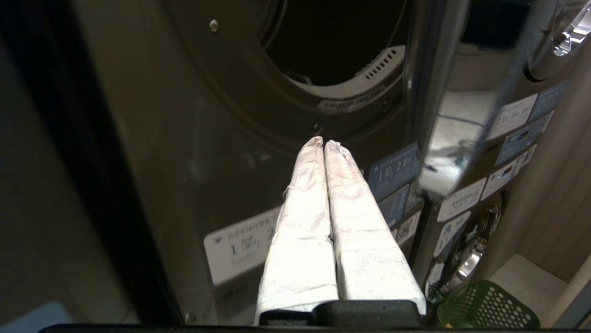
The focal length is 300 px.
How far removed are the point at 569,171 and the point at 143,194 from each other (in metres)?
1.738

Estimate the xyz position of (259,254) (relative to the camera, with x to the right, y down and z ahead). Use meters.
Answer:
(-0.056, 0.127, 0.457)

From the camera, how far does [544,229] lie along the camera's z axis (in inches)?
60.33

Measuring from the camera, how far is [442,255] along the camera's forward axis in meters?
1.042

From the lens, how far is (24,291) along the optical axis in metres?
0.280

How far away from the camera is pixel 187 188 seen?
1.118 feet

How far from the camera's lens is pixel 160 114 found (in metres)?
0.289

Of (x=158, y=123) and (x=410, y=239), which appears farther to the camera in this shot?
(x=410, y=239)

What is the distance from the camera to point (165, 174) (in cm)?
31.8

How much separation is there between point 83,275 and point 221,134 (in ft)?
0.684

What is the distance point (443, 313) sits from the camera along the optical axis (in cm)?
136.4

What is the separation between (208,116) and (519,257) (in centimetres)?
199.2

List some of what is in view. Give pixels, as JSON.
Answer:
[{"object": "green laundry basket", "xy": [489, 307]}, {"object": "open dryer", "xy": [332, 50]}]

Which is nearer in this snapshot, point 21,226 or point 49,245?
point 21,226

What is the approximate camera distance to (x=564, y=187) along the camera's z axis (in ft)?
4.574

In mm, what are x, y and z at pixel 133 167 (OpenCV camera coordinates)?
(-159, -2, 296)

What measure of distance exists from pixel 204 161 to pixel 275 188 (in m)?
0.117

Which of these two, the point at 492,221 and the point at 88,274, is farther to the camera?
the point at 492,221
